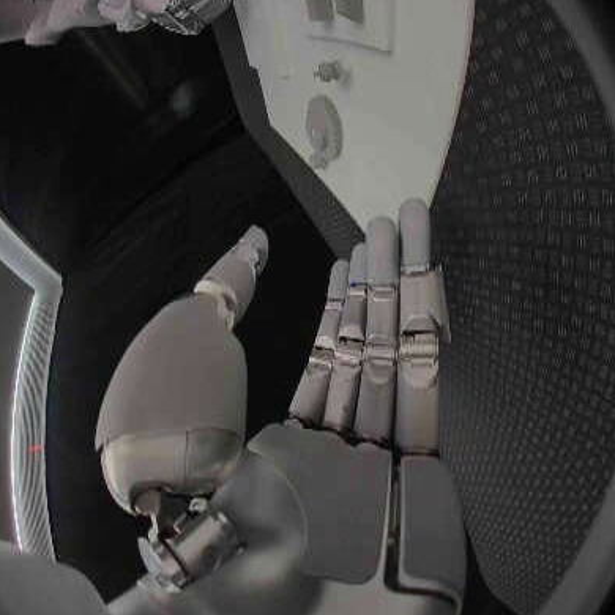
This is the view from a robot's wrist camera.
What's the end-to-end length of the disc, in centimeters? Roughly is fine. about 7 centimeters
Estimate the distance between the camera and the disc. Measure in centimeters. Roughly is fine. about 19 centimeters
